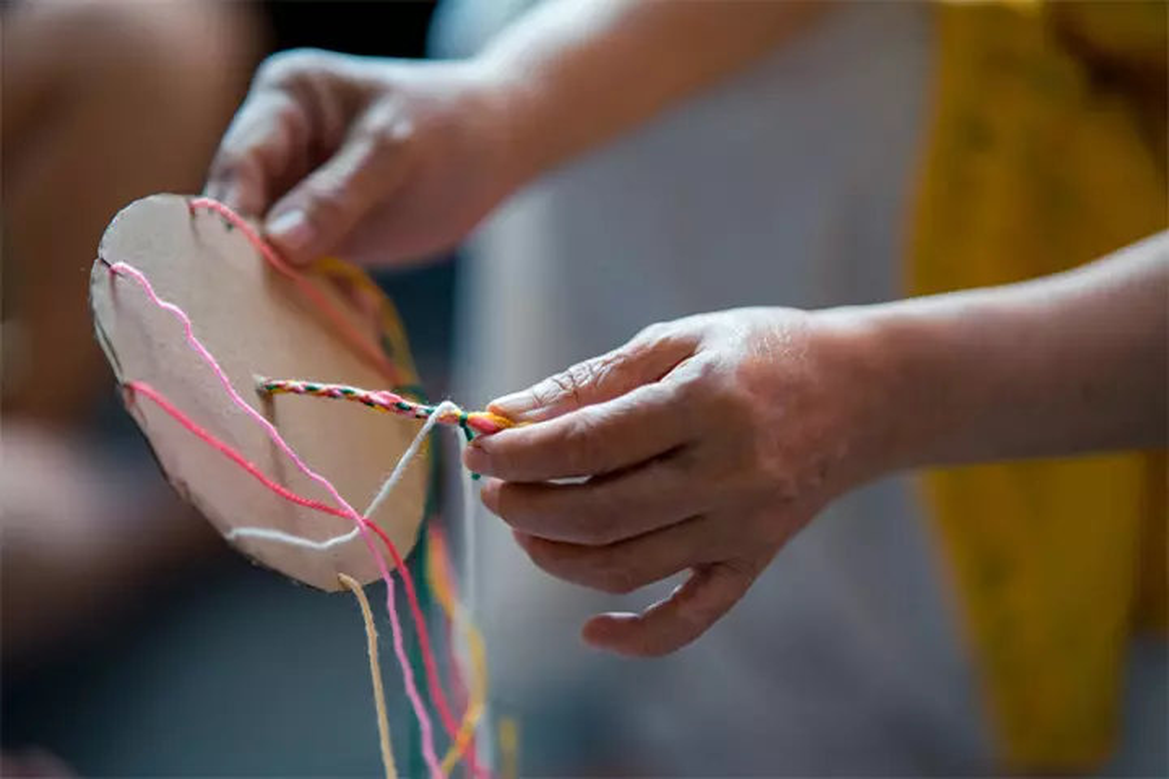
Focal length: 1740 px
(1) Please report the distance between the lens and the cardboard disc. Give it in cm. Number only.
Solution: 45.7
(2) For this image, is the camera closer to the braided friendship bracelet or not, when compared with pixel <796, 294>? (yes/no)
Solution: yes
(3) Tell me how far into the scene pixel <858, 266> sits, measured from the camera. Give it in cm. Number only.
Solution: 66.3
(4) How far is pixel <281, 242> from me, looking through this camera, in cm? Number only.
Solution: 50.9
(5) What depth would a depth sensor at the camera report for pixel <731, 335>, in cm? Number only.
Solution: 45.1
